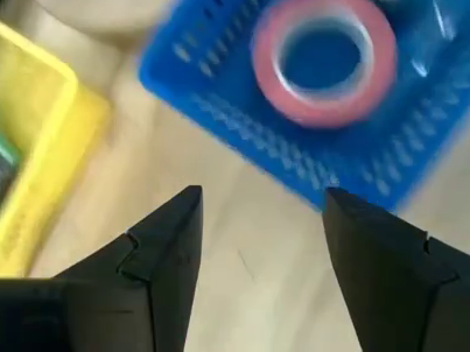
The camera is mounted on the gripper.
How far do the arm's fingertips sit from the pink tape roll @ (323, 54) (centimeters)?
I estimate 9.3 centimeters.
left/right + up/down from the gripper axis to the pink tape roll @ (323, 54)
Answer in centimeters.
Move the gripper 3.2 centimeters to the right and 3.7 centimeters up.
